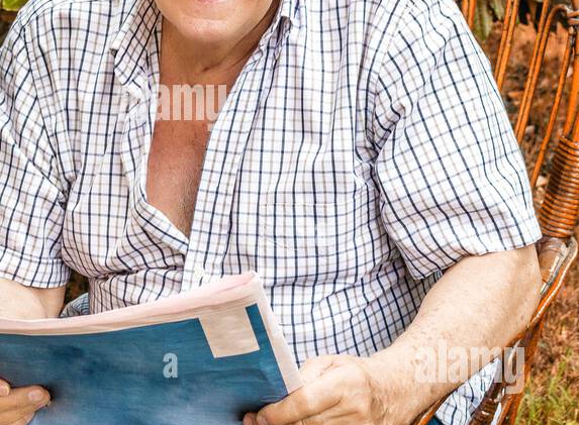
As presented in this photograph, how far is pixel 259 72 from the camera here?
2.01 meters

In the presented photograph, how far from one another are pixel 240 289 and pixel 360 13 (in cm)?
70

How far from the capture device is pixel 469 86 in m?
1.96

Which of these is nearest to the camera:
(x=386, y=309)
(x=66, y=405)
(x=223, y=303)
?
(x=223, y=303)

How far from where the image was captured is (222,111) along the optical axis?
79.3 inches

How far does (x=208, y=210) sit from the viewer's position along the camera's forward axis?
2.02 meters

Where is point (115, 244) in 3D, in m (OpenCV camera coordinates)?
(-0.29, 0.05, 2.09)

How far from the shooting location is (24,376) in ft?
5.65

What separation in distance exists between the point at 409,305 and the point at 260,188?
32 centimetres

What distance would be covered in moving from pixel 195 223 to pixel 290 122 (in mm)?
222

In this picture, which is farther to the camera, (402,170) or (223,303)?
(402,170)

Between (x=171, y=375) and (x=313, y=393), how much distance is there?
189 millimetres

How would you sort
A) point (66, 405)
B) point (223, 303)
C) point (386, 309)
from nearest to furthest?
point (223, 303), point (66, 405), point (386, 309)

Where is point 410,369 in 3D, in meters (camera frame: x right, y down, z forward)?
(0.17, 0.22, 1.80)

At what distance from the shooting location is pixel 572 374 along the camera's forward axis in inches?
127

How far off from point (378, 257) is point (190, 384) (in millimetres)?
509

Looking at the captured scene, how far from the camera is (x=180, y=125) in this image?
6.88 ft

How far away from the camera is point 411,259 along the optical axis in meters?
2.00

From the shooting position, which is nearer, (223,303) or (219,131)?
(223,303)

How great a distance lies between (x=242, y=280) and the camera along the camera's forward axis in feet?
4.81

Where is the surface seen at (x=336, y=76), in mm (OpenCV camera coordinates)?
(74, -214, 1996)

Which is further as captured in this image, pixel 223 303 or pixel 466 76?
pixel 466 76

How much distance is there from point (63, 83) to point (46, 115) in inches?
2.4
